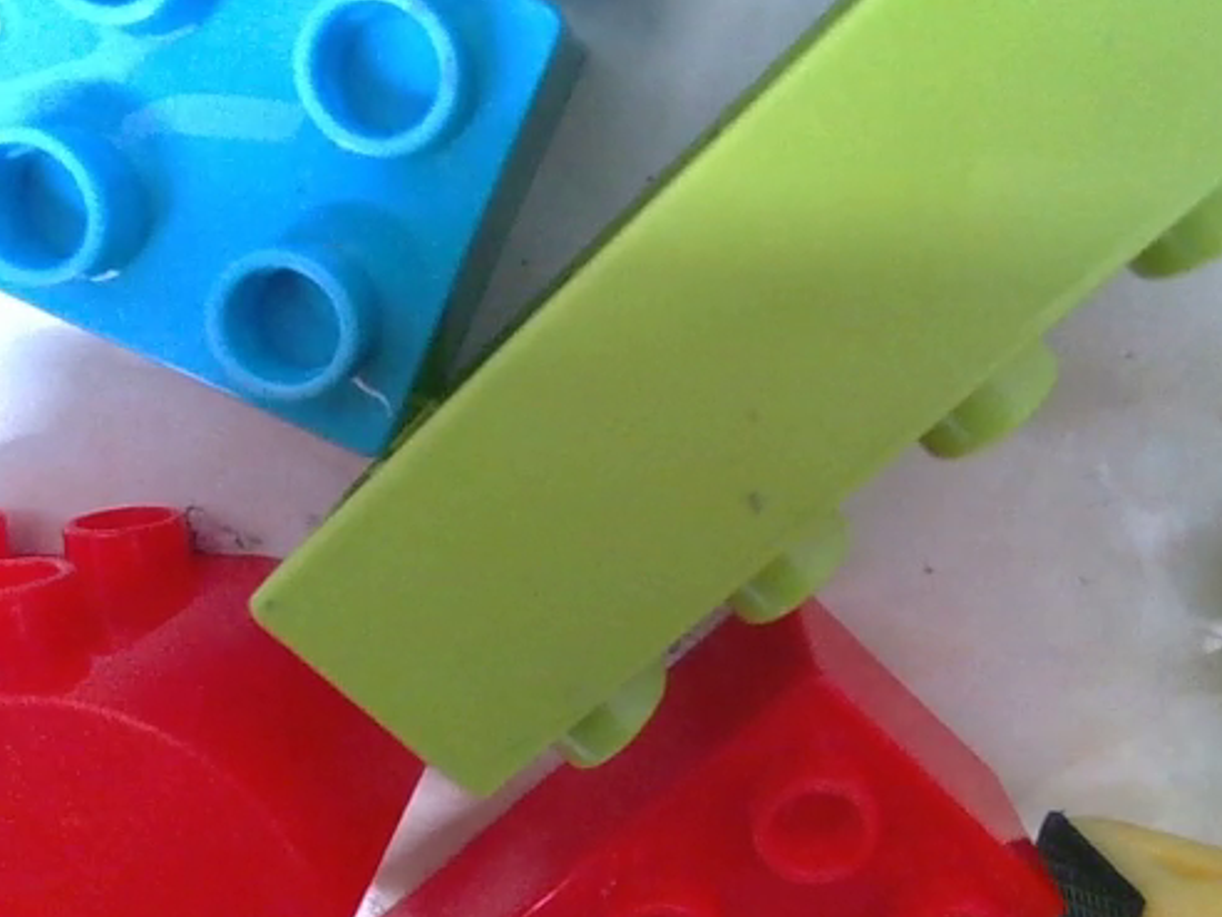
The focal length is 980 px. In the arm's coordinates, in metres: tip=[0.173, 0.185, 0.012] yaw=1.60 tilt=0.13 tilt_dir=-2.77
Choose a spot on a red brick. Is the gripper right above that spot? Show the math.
Red brick: at (694, 883)
Going straight down, the gripper lands at: (647, 867)
Error right in the picture: about 0.004 m
Error up in the picture: about 0.010 m
Picture right, in the arm's axes = (cos(yaw), sin(yaw)) = (cos(1.60), sin(1.60)) = (-0.029, 1.000)
Picture up, in the arm's axes = (-sin(yaw), cos(yaw)) = (-1.000, -0.029)
Move = error right * picture right + error up * picture up = 0.004 * (-0.029, 1.000) + 0.010 * (-1.000, -0.029) = (-0.010, 0.004) m
New position = tip + move = (0.173, 0.185) + (-0.010, 0.004) = (0.163, 0.189) m
Distance to move = sqrt((-0.010)^2 + 0.004^2) = 0.011 m
Lined up (within 0.02 m)? 0.011 < 0.02, so yes
